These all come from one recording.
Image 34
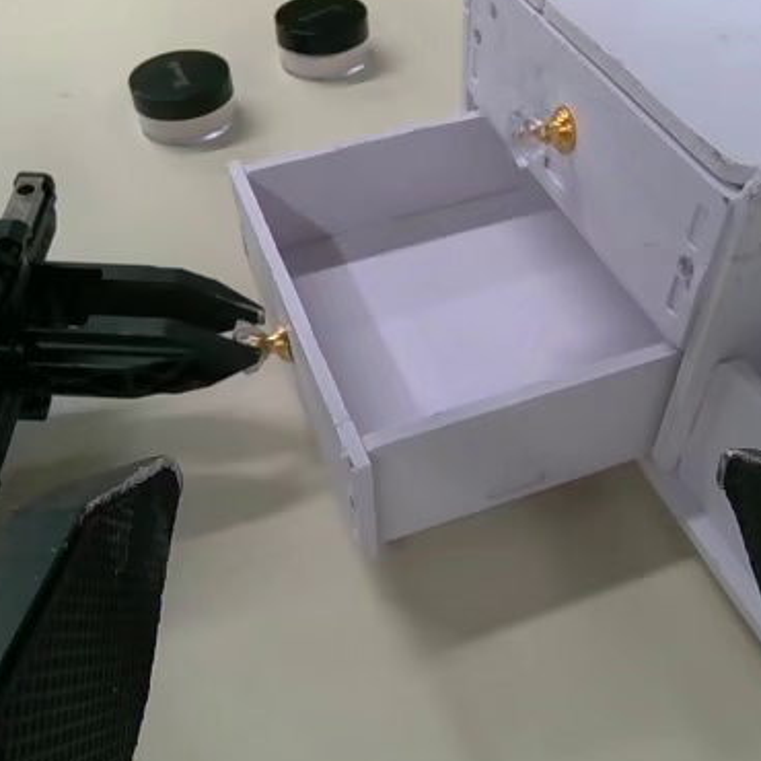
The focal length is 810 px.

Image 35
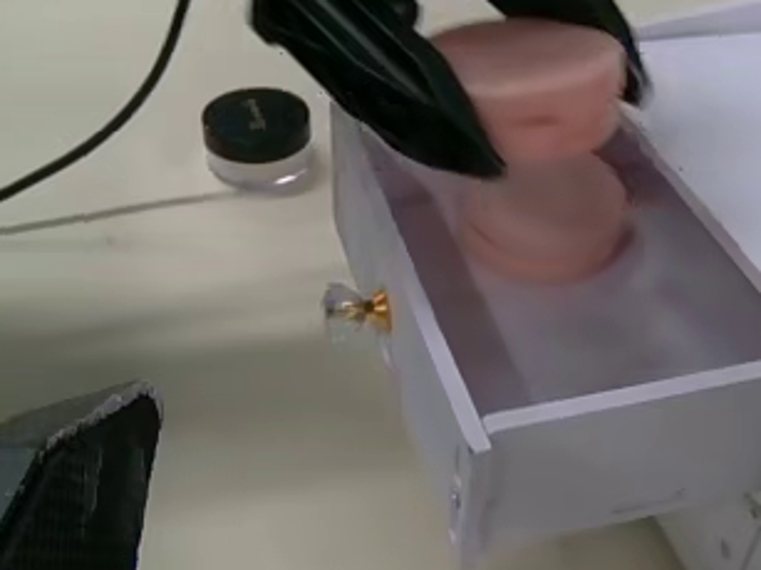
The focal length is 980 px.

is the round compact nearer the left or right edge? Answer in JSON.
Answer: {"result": "left"}
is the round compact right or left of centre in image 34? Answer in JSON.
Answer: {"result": "left"}
